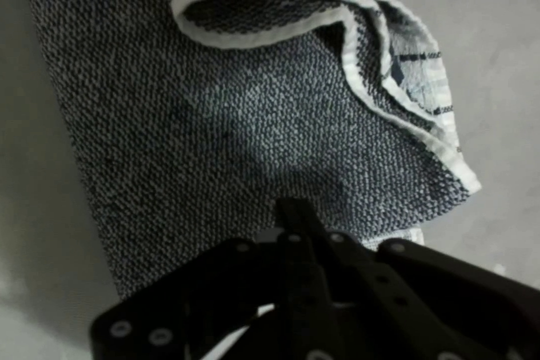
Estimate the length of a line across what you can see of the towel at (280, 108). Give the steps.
True size ≈ 21.3 cm
Opposite edges: (74, 149), (446, 77)
Size in the image = √((446 - 74)² + (149 - 77)²) = 379 px
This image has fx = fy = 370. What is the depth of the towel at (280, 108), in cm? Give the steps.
Distance from the camera = focal length × true size / size in the image = 370 × 21.3 / 379 = 20.8 cm
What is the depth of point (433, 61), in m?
0.207
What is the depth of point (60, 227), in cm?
22.6
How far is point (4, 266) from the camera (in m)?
0.223
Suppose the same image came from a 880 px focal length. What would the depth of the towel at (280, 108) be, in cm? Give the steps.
Distance from the camera = focal length × true size / size in the image = 880 × 21.3 / 379 = 49.5 cm
